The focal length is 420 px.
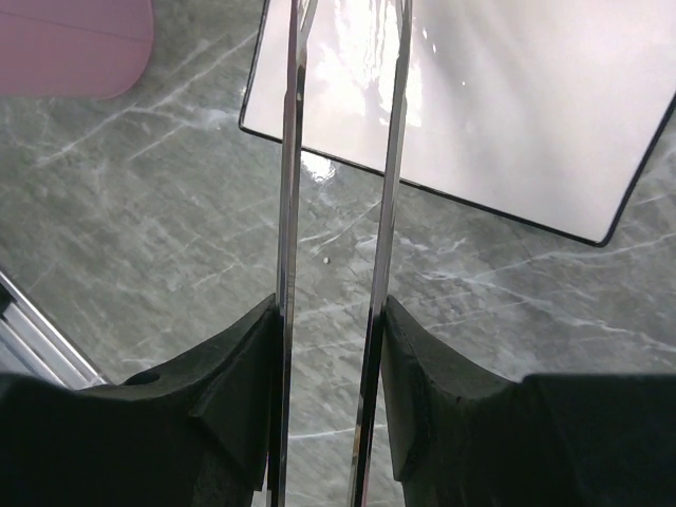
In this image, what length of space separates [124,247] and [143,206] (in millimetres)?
44

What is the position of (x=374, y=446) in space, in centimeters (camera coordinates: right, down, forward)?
(2.3, 15.5, 33.0)

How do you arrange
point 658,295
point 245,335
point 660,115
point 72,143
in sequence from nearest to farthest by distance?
point 245,335 → point 660,115 → point 658,295 → point 72,143

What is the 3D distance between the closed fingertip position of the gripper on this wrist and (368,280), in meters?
0.138

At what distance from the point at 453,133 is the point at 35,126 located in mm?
313

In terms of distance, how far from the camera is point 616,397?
0.107 feet

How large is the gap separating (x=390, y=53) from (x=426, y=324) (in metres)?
0.171

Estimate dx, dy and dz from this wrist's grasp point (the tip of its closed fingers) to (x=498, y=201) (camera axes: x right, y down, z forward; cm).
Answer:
(8.9, -4.6, 7.8)

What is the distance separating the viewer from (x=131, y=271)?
339 millimetres

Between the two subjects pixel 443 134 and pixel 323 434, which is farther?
pixel 323 434

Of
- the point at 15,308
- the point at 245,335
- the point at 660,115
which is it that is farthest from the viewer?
the point at 15,308

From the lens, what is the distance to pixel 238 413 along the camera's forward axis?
8.5 cm

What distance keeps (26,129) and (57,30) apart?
152 millimetres

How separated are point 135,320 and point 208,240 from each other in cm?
11.3

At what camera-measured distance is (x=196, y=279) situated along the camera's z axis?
12.73 inches

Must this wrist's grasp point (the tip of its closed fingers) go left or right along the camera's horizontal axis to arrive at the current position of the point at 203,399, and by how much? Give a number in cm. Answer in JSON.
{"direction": "left", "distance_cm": 1.8}

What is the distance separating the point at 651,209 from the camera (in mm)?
227

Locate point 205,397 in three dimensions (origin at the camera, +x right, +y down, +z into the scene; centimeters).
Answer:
(-2.3, 2.4, 6.8)

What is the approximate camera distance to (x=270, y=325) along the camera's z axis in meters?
0.119

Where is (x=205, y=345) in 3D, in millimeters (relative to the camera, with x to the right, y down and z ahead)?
(-33, 22, 97)

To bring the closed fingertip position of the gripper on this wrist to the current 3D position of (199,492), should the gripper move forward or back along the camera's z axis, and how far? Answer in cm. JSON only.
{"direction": "back", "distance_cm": 7.9}

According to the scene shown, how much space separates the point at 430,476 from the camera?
0.066 meters

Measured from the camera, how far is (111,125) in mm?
299

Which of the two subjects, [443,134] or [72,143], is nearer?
[443,134]

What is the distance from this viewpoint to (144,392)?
0.063m

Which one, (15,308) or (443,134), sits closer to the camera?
(443,134)

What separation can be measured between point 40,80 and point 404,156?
199mm
